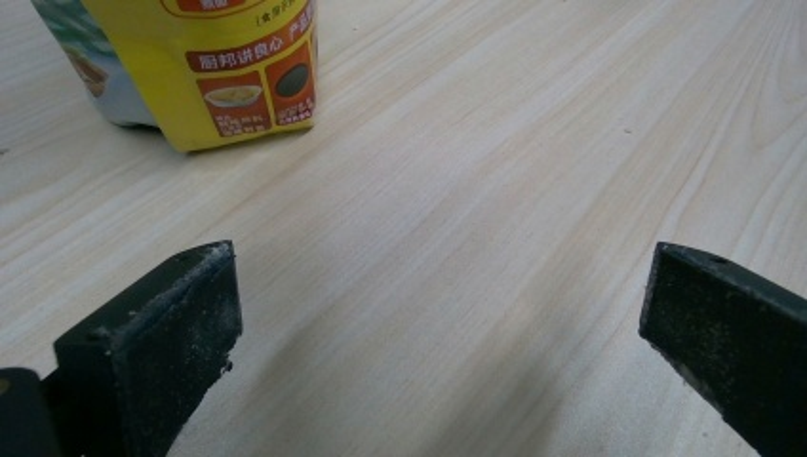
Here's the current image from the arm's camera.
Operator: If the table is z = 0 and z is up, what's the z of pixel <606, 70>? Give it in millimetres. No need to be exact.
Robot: 0 mm
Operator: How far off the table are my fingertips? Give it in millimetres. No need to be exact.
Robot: 15 mm
